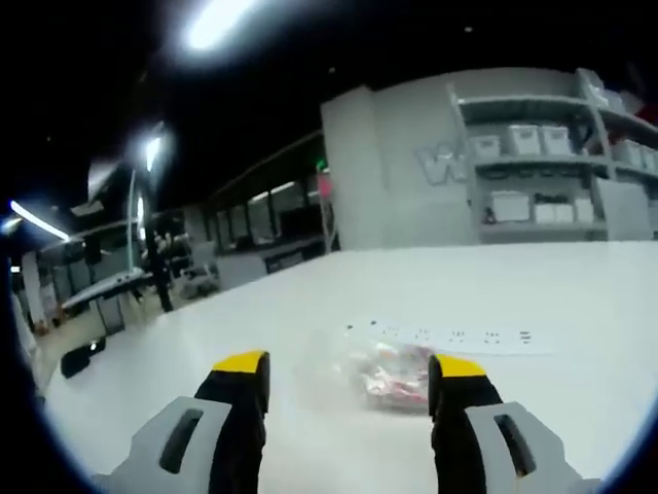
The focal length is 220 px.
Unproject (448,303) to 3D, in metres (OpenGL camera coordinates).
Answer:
(0.174, -0.076, -0.320)

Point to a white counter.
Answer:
(576, 298)

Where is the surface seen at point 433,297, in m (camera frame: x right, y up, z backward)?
(0.159, -0.073, -0.352)

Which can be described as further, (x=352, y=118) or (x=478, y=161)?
(x=352, y=118)

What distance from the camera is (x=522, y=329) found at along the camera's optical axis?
0.19 m

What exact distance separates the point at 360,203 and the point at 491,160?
59.44 inches

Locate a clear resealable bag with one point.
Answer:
[386,373]

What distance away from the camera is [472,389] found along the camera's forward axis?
6.7 centimetres

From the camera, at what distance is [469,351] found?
7.56 inches

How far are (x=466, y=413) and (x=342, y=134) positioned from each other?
9.172 ft

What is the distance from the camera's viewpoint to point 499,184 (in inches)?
66.34

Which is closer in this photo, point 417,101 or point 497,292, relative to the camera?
point 497,292

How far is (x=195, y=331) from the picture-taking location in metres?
0.34

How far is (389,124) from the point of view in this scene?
215.4 centimetres

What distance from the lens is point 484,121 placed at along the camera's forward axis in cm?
154.7

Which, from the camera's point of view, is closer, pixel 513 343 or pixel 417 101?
pixel 513 343

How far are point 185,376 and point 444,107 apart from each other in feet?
9.16

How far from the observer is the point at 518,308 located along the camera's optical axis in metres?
0.24

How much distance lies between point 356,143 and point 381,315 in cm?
246.8
